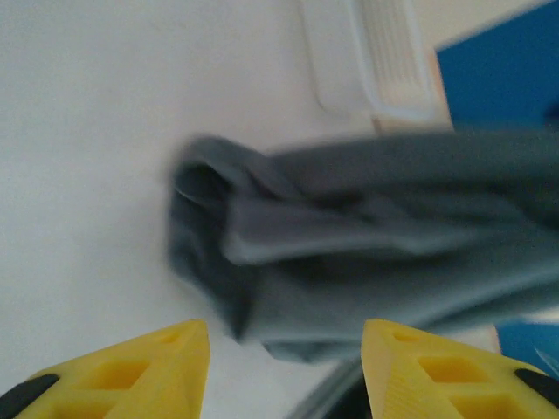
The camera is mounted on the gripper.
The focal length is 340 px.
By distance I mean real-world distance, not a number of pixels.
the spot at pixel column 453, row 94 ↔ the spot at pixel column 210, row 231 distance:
554 mm
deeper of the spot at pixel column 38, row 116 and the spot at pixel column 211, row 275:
the spot at pixel column 211, row 275
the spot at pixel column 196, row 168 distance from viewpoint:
343 mm
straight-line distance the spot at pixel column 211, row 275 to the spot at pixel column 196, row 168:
107 mm
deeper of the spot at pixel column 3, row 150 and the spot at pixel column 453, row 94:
the spot at pixel column 453, row 94
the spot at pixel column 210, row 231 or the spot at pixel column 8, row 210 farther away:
the spot at pixel column 210, row 231
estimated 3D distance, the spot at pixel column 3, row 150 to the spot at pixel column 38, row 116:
38 mm
